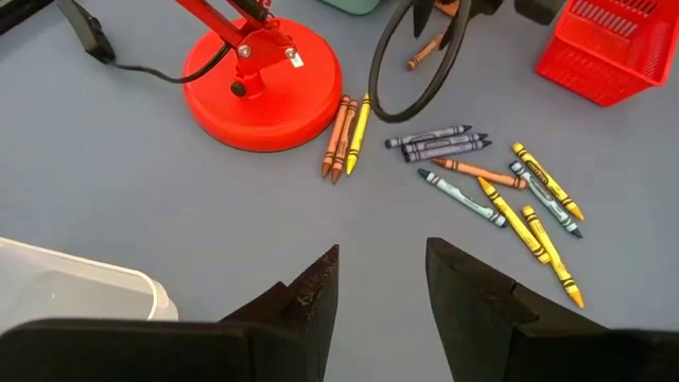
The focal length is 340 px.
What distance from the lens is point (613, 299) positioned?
0.950 feet

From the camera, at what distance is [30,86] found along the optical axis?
0.311m

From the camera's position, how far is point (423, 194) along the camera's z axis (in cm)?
31.0

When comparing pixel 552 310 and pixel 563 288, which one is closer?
pixel 552 310

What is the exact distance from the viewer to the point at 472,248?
0.965 ft

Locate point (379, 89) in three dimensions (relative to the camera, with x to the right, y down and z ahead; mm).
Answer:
(38, -108, 354)

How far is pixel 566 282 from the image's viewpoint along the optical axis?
0.285 m

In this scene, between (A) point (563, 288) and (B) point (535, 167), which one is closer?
(A) point (563, 288)

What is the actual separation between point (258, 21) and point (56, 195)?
0.213 metres

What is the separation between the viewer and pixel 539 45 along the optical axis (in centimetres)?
40.9

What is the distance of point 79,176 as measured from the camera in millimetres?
282

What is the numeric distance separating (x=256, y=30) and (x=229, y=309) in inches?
8.11

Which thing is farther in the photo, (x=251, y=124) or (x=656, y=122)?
(x=656, y=122)

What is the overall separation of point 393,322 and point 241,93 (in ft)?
0.731

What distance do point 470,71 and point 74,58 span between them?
1.327 ft

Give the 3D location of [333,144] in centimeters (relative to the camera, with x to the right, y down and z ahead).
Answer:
(-0.8, -4.5, 31.0)

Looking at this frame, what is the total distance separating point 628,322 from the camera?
28.3 cm

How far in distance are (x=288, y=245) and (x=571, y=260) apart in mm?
247

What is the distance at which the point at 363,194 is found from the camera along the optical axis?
30.4 centimetres

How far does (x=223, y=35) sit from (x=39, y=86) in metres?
0.204

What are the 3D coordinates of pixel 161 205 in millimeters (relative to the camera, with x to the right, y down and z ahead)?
(-148, 9, 280)

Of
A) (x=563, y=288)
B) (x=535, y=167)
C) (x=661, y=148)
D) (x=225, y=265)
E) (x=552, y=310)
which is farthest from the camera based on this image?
(x=661, y=148)

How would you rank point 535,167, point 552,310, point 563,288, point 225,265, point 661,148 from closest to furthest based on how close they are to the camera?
point 552,310 < point 225,265 < point 563,288 < point 535,167 < point 661,148
